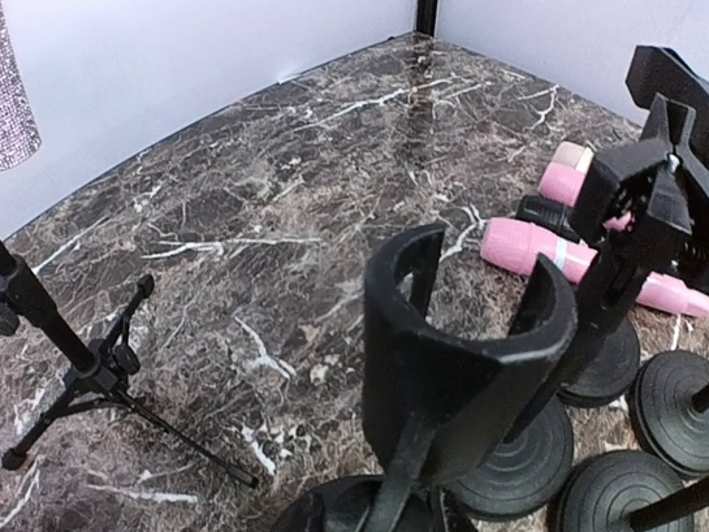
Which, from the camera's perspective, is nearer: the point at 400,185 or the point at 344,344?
the point at 344,344

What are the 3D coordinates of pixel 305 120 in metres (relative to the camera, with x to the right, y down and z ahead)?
(-0.062, -0.183, 0.539)

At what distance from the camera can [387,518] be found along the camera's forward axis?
7.1 cm

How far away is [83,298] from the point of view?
0.35 meters

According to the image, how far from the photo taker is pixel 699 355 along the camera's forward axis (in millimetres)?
295

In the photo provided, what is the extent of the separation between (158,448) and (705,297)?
48.0 cm

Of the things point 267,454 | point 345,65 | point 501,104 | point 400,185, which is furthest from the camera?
point 345,65

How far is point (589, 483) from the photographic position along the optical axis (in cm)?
23.6

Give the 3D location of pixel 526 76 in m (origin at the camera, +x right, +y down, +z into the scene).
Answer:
(0.281, -0.315, 0.655)

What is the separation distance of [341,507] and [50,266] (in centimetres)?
43.1

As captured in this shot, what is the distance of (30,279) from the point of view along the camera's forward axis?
0.18 meters

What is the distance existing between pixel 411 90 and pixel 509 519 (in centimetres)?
54.5

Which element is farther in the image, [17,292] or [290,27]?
[290,27]

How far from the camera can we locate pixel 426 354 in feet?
0.22

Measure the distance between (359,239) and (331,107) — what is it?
0.809 feet

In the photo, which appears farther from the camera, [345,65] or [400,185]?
[345,65]

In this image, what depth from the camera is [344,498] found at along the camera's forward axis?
0.08 metres

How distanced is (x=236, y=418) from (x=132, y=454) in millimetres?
82

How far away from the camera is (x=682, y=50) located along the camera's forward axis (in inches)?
19.93

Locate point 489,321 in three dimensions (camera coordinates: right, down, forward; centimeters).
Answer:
(10.7, 4.4, 34.2)

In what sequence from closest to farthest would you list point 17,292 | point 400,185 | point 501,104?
point 17,292 < point 400,185 < point 501,104

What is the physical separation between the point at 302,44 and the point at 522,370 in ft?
2.25

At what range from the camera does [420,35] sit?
2.476ft
